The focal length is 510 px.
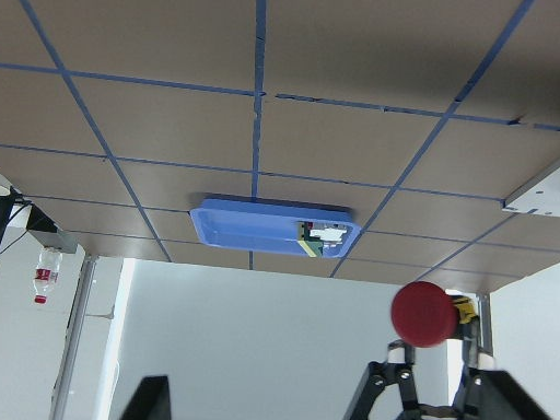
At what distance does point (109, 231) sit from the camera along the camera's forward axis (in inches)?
49.41

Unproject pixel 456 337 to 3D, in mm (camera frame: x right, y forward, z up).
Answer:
(123, 353, -89)

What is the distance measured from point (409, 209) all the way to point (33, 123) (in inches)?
25.50

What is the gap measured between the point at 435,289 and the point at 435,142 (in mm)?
404

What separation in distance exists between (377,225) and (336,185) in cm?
22.0

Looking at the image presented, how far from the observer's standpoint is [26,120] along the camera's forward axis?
29.13 inches

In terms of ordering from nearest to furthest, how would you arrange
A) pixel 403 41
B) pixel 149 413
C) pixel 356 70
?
pixel 149 413
pixel 403 41
pixel 356 70

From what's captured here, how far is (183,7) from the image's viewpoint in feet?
1.60

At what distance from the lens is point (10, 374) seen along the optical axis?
2.51m

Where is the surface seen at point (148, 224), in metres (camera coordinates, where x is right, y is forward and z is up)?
(-0.303, 1.171, -0.034)

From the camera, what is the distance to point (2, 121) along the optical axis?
2.461ft

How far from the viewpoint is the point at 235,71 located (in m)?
0.58

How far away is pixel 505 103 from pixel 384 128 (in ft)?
0.50

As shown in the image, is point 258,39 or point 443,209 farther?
point 443,209

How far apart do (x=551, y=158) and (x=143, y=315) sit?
84.92 inches

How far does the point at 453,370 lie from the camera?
1.190 feet

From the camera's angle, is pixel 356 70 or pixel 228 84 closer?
pixel 356 70

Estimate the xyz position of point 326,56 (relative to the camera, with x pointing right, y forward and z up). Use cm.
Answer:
(5.0, 54.1, 16.6)

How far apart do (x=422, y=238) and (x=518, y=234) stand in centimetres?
19.3

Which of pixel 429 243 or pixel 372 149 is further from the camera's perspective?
pixel 429 243

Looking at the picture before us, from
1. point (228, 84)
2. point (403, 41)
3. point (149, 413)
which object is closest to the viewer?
point (149, 413)

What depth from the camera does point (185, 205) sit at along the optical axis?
1024mm

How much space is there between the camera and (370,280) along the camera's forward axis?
4.989 ft
